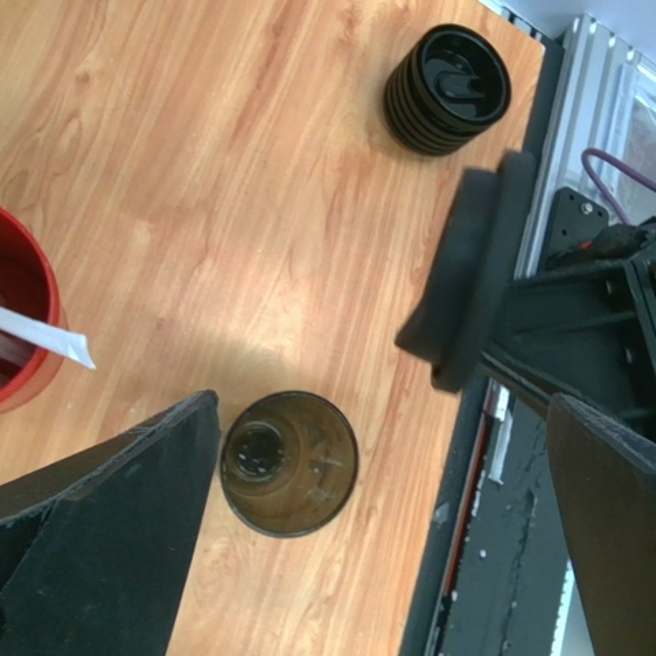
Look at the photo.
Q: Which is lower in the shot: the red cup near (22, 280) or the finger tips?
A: the finger tips
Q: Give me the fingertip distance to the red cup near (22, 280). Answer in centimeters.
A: 29.2
